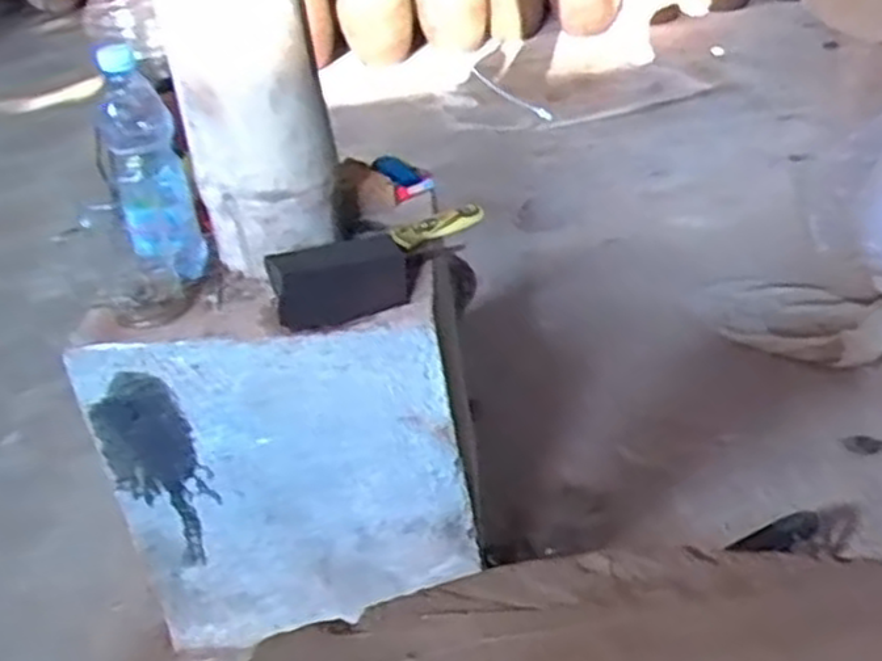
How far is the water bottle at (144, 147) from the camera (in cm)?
89.9
